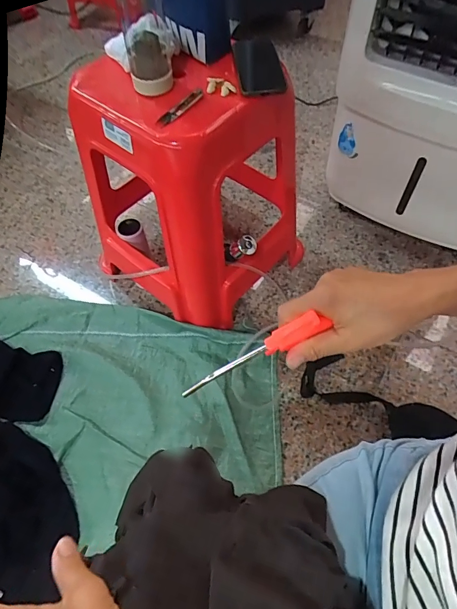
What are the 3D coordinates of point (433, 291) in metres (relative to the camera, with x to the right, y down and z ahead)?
(0.172, -0.011, 0.332)

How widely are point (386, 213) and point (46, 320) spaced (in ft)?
2.953

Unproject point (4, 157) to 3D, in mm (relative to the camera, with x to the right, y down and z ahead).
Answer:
(-750, -492, 1331)

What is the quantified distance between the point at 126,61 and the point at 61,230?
2.128 ft

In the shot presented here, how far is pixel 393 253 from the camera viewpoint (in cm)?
108.2

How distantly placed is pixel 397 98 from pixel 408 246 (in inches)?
16.80

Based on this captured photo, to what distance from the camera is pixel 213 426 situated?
0.847 meters

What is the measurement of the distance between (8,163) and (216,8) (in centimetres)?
99.2

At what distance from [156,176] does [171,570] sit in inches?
21.31

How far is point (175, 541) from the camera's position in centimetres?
34.4

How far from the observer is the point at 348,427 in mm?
845

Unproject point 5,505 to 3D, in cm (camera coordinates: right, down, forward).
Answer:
(-40.2, 36.2, 71.7)

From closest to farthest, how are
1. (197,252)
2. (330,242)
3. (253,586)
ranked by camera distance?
(253,586), (197,252), (330,242)

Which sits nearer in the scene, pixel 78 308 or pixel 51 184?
pixel 78 308

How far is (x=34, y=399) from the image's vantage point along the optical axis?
34.46 inches

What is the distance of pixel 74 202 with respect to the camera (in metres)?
1.210

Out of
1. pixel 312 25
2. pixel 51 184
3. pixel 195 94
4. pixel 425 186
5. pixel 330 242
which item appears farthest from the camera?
pixel 312 25

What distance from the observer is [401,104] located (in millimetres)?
786

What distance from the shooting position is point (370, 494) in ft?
1.435

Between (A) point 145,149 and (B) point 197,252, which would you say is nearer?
(A) point 145,149

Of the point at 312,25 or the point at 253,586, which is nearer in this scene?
the point at 253,586

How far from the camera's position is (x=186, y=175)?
2.102 feet

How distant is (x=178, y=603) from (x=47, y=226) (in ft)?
3.555
